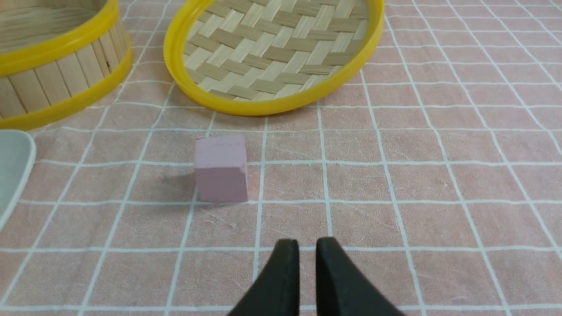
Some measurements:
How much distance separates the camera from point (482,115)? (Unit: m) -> 0.362 m
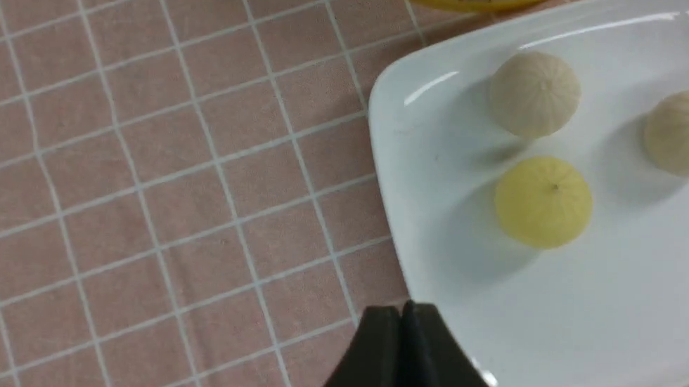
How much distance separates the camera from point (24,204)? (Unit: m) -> 0.387 m
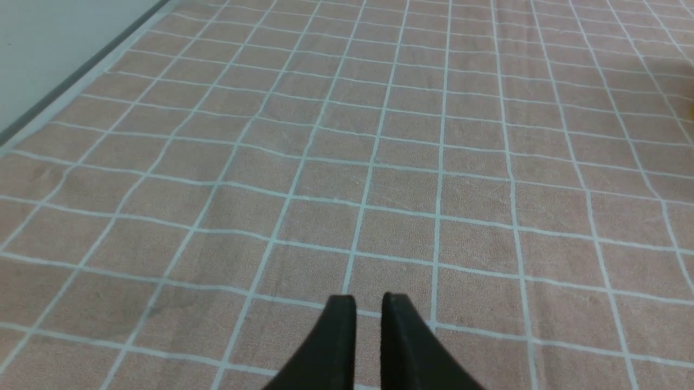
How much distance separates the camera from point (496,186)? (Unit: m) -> 0.327 m
